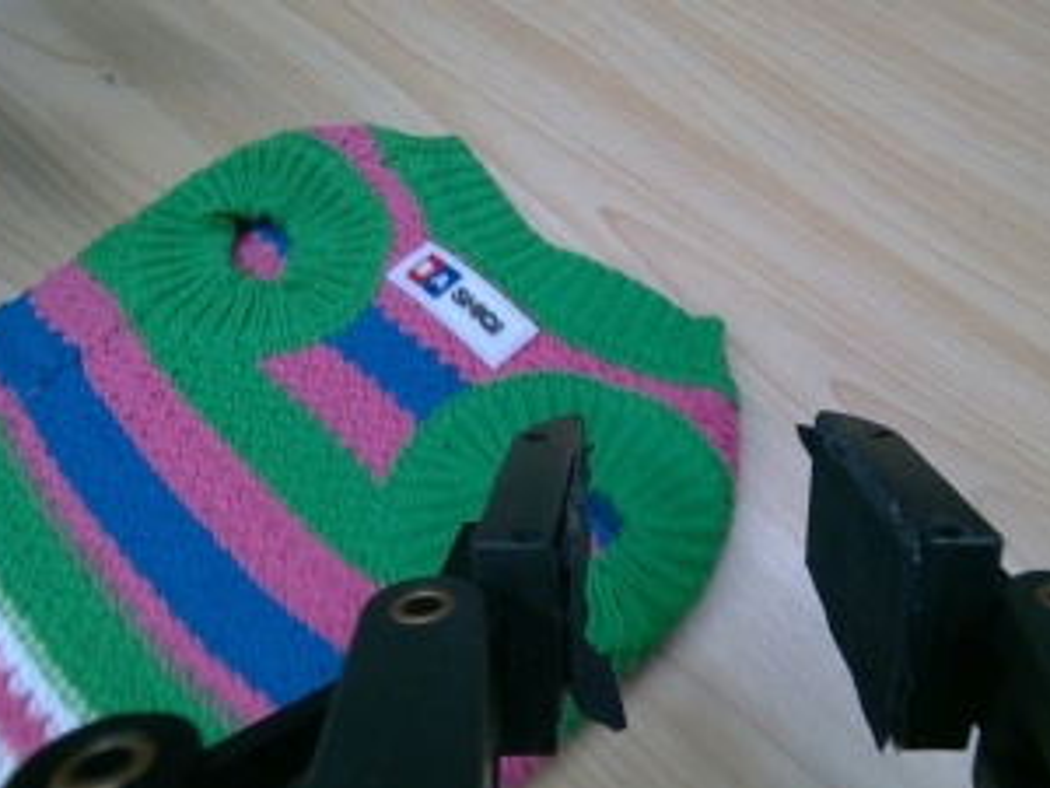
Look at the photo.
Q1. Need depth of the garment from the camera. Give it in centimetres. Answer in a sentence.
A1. The depth is 16.3 cm.

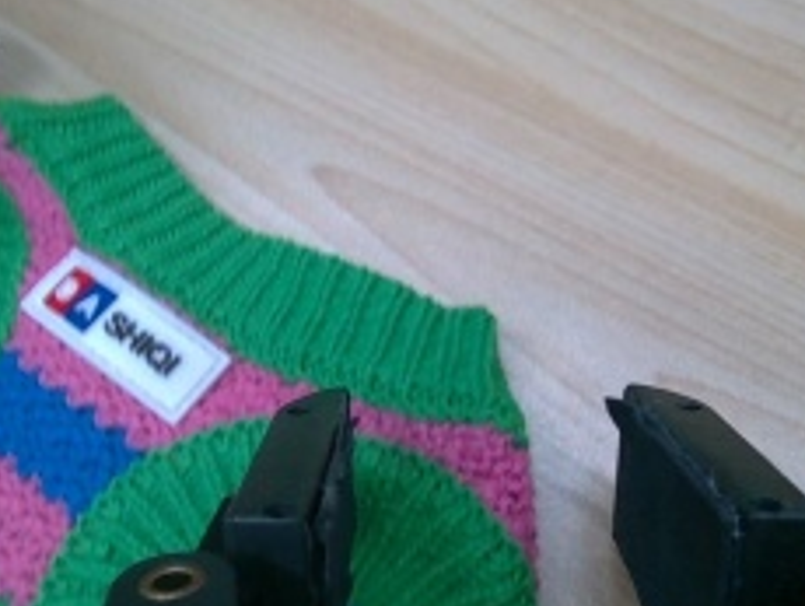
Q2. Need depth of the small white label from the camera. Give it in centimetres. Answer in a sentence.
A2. The depth is 12.6 cm.

